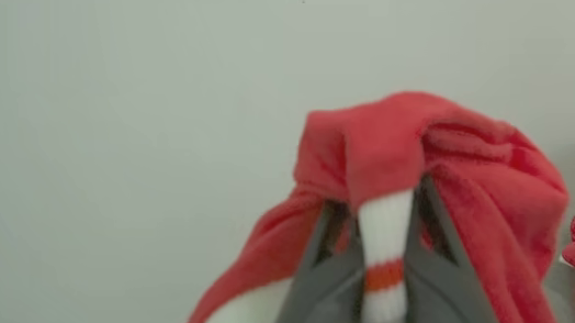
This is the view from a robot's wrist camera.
<question>How far is point x=87, y=4 from where the picture was taken?</question>
<answer>495 millimeters</answer>
<question>Is point x=515, y=53 further away from the camera than point x=380, y=44? Return a boolean.</question>
<answer>True</answer>
<question>point x=148, y=316 vs point x=115, y=54, which is further away</question>
<answer>Point x=148, y=316</answer>
<question>Say the depth of point x=200, y=181.</question>
<answer>620 millimeters</answer>
<question>Find the real distance, not the image one, between point x=200, y=181 and point x=265, y=91.</question>
<answer>123 millimeters</answer>
<question>Quick one: depth of point x=265, y=91?</question>
<answer>625 millimeters</answer>
